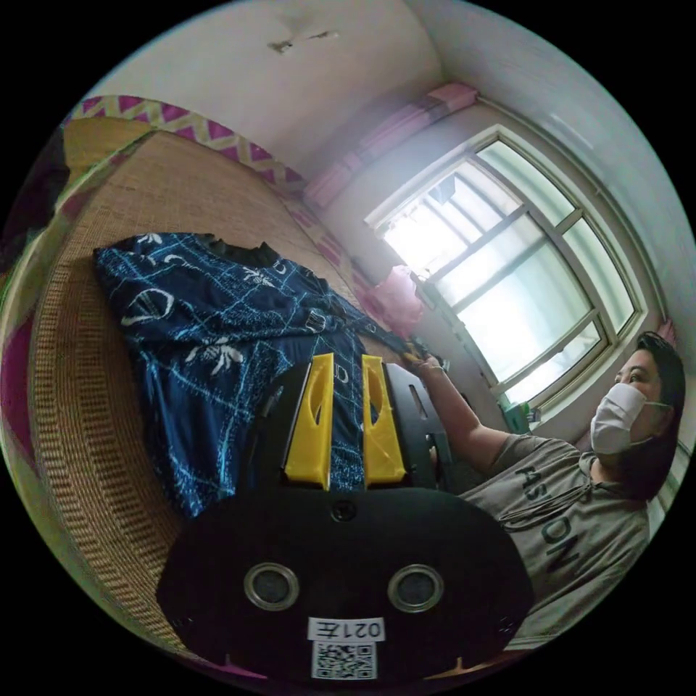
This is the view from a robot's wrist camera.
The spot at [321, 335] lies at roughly 45.2 centimetres from the camera.
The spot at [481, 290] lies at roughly 130.9 centimetres from the camera.
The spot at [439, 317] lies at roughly 133.6 centimetres from the camera.
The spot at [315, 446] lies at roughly 7.0 centimetres from the camera.
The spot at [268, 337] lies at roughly 31.7 centimetres from the camera.
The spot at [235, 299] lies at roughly 31.2 centimetres from the camera.
